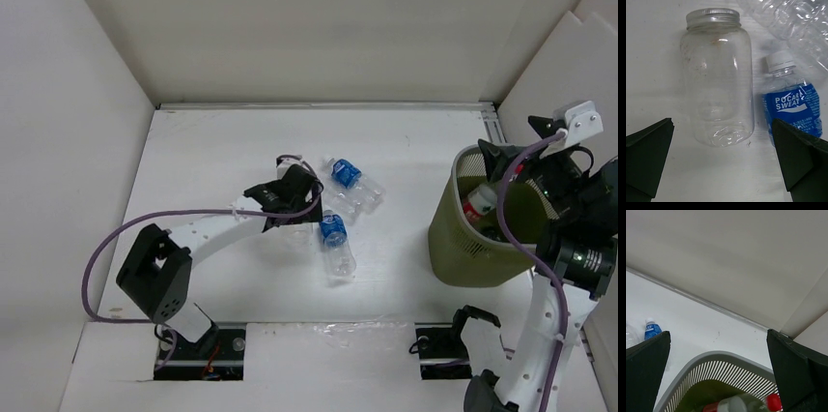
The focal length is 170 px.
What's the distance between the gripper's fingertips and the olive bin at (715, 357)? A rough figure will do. The gap is 7 in.
